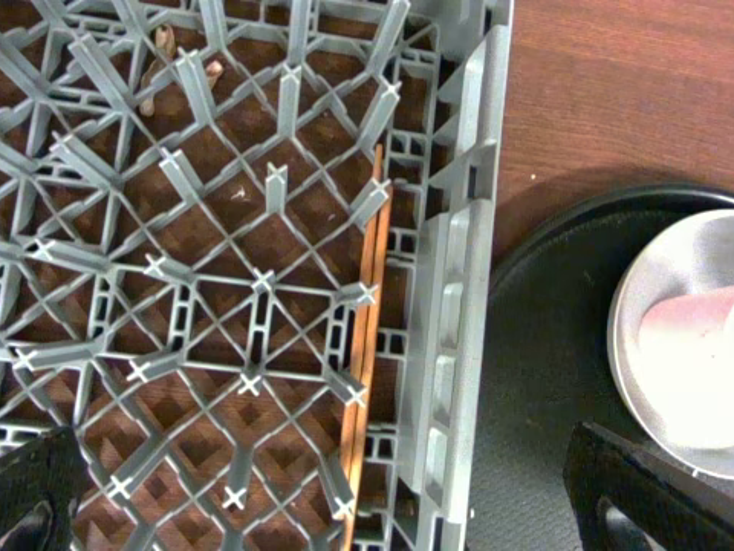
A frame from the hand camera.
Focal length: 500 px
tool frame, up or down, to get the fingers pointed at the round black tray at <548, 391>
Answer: Down
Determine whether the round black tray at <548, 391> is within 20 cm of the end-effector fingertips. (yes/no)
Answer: No
